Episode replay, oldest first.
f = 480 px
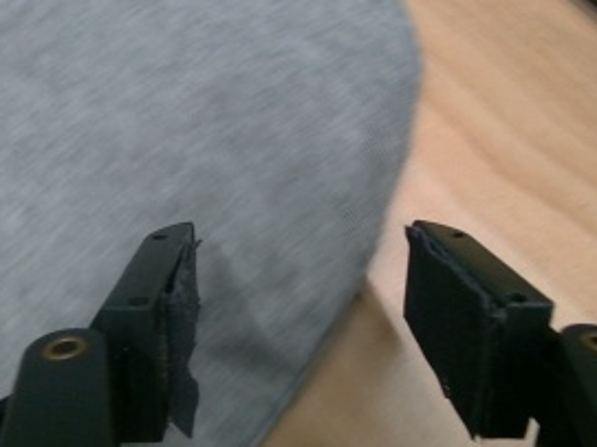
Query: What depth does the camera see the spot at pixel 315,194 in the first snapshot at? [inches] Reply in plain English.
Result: The spot at pixel 315,194 in the first snapshot has a depth from the camera of 4.8 inches.
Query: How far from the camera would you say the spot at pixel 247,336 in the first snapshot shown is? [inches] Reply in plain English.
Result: The camera sees the spot at pixel 247,336 in the first snapshot shown at a depth of 4.1 inches.
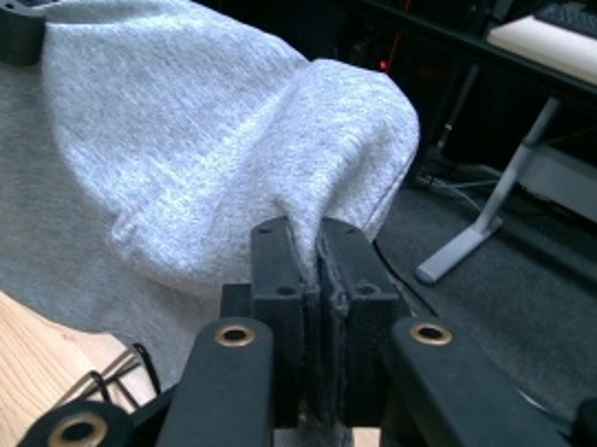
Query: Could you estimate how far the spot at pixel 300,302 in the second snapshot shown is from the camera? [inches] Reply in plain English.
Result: By my estimate, the spot at pixel 300,302 in the second snapshot shown is 3.0 inches from the camera.
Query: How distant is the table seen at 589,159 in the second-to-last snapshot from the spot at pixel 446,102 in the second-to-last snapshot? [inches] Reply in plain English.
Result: In the real scene, the spot at pixel 446,102 in the second-to-last snapshot and the table seen at 589,159 in the second-to-last snapshot are separated by 1.7 inches, point to point.
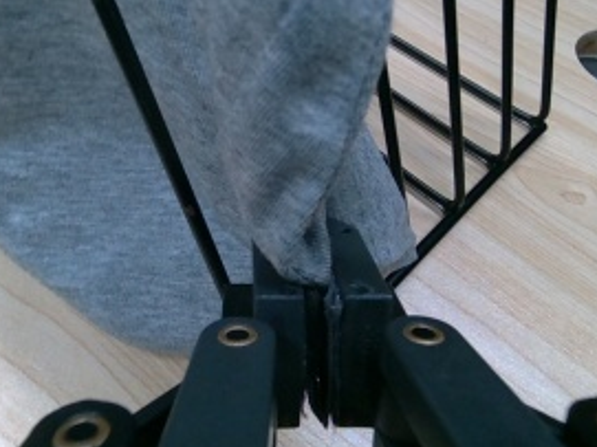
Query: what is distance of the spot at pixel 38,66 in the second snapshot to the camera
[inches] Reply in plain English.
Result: Along the camera's viewing axis, the spot at pixel 38,66 in the second snapshot is 6.9 inches out.
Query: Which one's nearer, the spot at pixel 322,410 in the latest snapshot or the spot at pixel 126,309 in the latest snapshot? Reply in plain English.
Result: Of the spot at pixel 322,410 in the latest snapshot and the spot at pixel 126,309 in the latest snapshot, the one in front from the camera's view is the spot at pixel 322,410 in the latest snapshot.
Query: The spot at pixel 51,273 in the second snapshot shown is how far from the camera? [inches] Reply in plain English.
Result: From the lens, the spot at pixel 51,273 in the second snapshot shown is about 7.8 inches away.
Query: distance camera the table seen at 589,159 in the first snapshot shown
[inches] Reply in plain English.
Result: Measured from the camera, the table seen at 589,159 in the first snapshot shown is 5.5 inches away.
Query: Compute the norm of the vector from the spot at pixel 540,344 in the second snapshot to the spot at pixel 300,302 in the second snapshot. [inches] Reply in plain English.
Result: The spot at pixel 540,344 in the second snapshot and the spot at pixel 300,302 in the second snapshot are 61.3 inches apart.
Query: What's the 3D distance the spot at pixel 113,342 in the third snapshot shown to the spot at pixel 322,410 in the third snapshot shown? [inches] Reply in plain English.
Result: The estimated distance from the spot at pixel 322,410 in the third snapshot shown to the spot at pixel 113,342 in the third snapshot shown is 2.9 inches.
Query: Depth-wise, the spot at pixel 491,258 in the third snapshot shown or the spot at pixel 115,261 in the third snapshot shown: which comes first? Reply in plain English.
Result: Of the spot at pixel 491,258 in the third snapshot shown and the spot at pixel 115,261 in the third snapshot shown, the lower depth value goes to the spot at pixel 115,261 in the third snapshot shown.
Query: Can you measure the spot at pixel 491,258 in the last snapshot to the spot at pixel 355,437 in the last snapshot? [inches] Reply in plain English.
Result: A straight line from the spot at pixel 491,258 in the last snapshot to the spot at pixel 355,437 in the last snapshot would be 3.2 inches long.
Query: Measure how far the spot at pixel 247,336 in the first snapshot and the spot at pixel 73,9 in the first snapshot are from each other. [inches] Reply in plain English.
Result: Measured in 3D, the distance from the spot at pixel 247,336 in the first snapshot to the spot at pixel 73,9 in the first snapshot is 4.2 inches.
